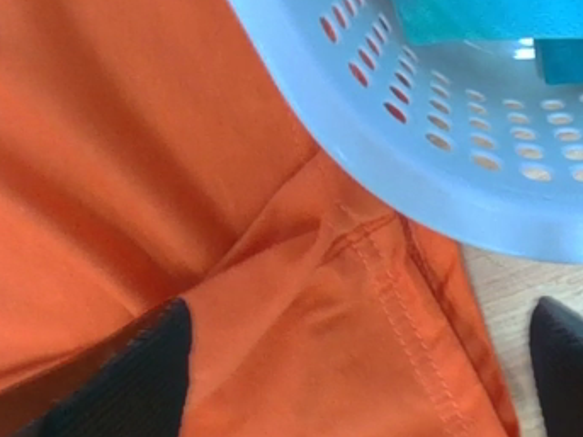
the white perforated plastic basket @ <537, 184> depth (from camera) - 15.1 cm
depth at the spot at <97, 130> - 24.9 cm
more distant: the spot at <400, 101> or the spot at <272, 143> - the spot at <272, 143>
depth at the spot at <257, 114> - 23.9 cm
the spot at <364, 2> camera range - 18.4 cm
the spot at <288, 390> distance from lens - 26.2 cm
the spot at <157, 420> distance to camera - 12.9 cm
